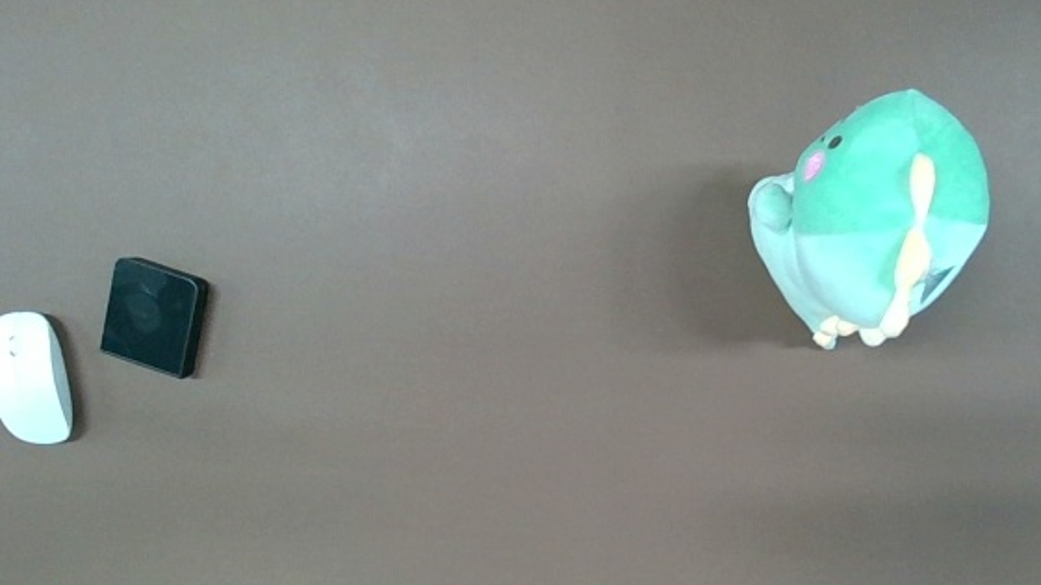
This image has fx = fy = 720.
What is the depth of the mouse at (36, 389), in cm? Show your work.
True size: about 11.2 cm
Opposite edges: (36, 312), (36, 442)
Apparent size = 442 - 312 = 130 px
Distance from the camera = focal length * true size / apparent size = 720 * 11.2 / 130 = 62.0 cm
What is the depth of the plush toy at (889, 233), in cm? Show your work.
True size: about 10.8 cm
Opposite edges: (818, 139), (937, 296)
Apparent size = sqrt((937 - 818)^2 + (296 - 139)^2) = 197 px
Distance from the camera = focal length * true size / apparent size = 720 * 10.8 / 197 = 39.5 cm
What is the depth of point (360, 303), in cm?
58.3
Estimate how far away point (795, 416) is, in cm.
57.2
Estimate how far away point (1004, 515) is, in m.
0.572
